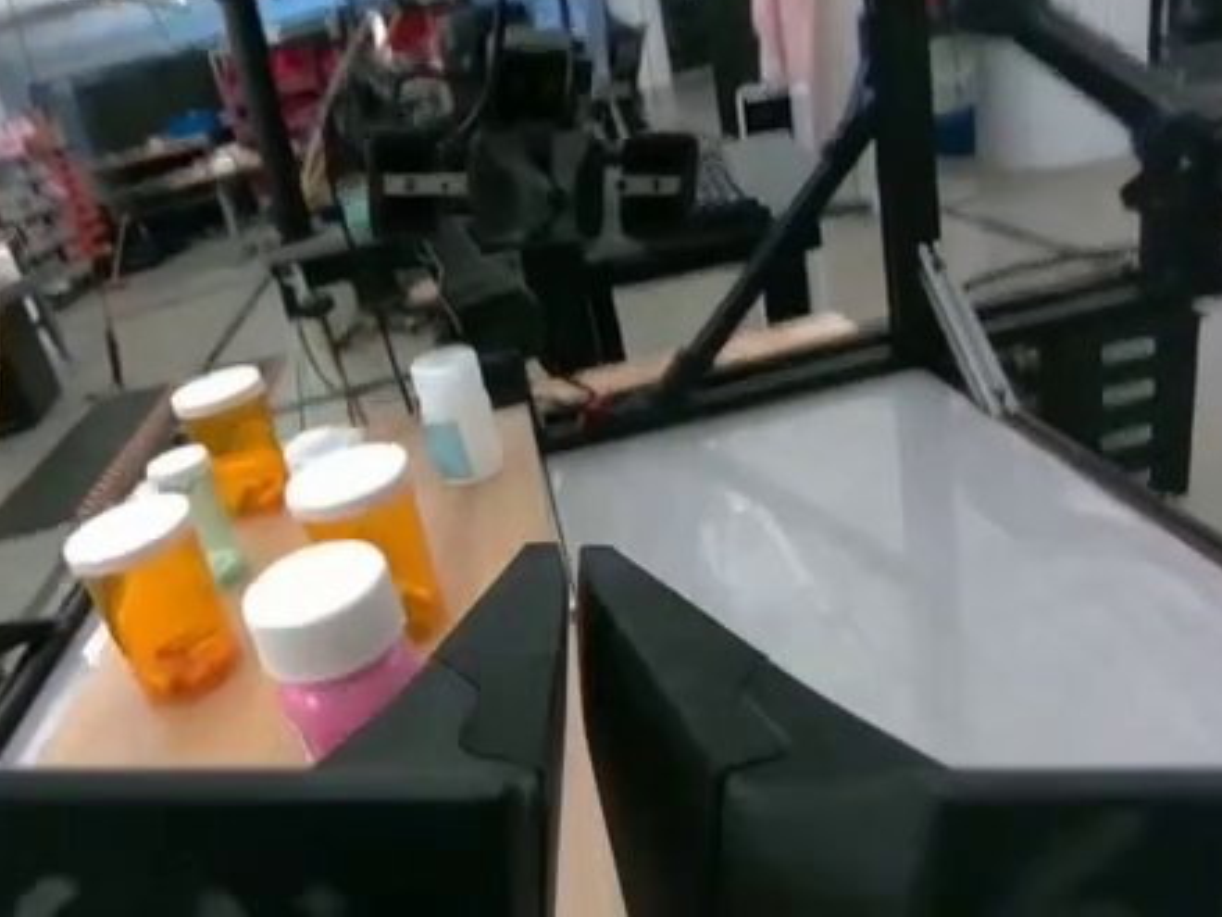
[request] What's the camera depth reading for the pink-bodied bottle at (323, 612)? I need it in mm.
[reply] approx. 232 mm
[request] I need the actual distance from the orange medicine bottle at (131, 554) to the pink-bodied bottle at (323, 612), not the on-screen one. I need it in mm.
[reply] approx. 133 mm
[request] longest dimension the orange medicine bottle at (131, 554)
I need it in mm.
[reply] approx. 81 mm
